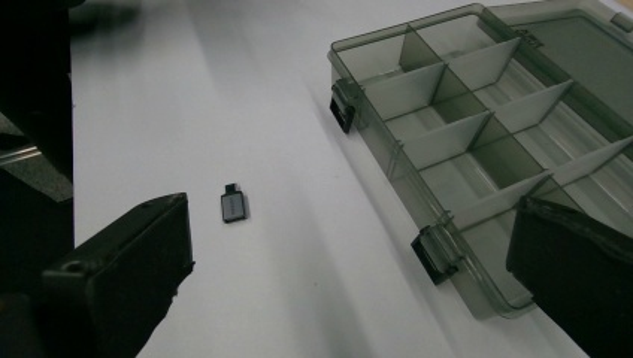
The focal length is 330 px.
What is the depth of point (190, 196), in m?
0.219
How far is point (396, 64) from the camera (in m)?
0.267
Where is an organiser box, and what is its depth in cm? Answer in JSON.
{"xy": [479, 126], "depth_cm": 20.1}
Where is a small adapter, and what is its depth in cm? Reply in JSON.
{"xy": [233, 206], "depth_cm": 20.7}
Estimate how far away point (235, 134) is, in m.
0.244
